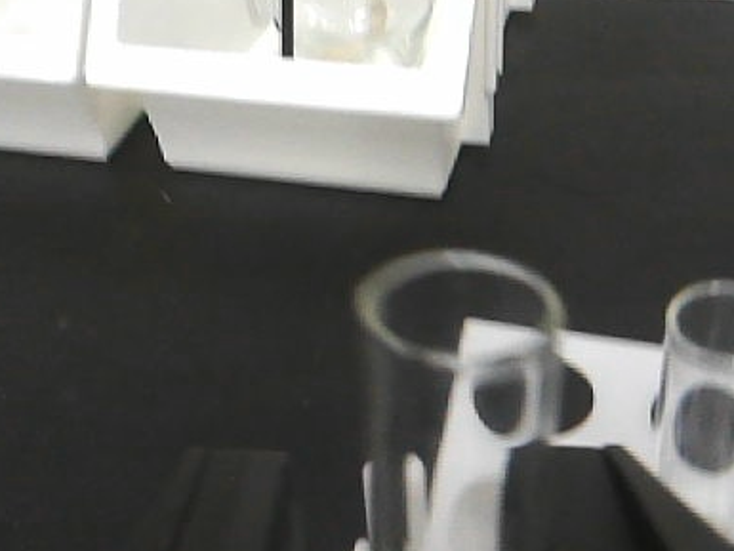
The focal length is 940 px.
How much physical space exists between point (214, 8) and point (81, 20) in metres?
0.092

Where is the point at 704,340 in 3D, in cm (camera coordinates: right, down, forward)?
(4.9, 1.0, 13.7)

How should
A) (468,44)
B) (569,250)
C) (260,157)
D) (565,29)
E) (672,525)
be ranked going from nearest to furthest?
(672,525), (468,44), (569,250), (260,157), (565,29)

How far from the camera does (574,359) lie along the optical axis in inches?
7.73

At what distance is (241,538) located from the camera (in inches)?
3.94

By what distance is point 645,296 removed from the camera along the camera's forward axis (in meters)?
0.345

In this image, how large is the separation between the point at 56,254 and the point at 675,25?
33.8 centimetres

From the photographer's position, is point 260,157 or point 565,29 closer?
point 260,157

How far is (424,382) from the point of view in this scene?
3.56 inches

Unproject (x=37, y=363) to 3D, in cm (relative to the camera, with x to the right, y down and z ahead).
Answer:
(-11.7, 3.1, 34.2)

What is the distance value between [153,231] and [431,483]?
315 millimetres

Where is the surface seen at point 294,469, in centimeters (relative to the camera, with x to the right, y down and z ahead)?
(-2.2, 6.1, 29.6)

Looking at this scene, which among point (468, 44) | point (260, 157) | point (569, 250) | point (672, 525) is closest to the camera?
point (672, 525)

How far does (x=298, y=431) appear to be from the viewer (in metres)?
0.308

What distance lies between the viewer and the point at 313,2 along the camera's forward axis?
0.426 metres

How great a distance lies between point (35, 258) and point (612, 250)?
0.231 m

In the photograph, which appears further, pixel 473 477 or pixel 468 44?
pixel 468 44

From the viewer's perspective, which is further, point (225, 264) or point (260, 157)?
point (260, 157)

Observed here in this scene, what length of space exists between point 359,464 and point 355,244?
10.9cm

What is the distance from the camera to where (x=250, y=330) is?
0.346 meters

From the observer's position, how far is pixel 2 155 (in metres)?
0.449

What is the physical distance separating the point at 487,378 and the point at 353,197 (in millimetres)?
315

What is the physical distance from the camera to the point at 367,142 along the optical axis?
0.386m
